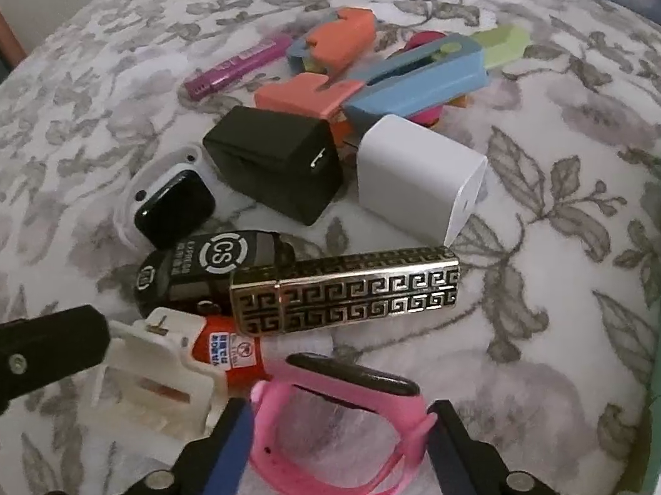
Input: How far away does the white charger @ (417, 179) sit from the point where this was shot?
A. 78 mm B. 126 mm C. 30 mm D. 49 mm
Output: B.
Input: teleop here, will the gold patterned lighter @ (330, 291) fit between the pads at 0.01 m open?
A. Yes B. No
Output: B.
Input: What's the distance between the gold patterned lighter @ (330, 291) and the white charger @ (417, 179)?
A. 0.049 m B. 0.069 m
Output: A.
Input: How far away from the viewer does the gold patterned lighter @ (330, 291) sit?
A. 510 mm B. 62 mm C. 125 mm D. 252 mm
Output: C.
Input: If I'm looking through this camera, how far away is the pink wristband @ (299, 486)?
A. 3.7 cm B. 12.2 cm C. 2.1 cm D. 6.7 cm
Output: B.
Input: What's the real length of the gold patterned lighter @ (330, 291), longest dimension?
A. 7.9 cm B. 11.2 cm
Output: A.
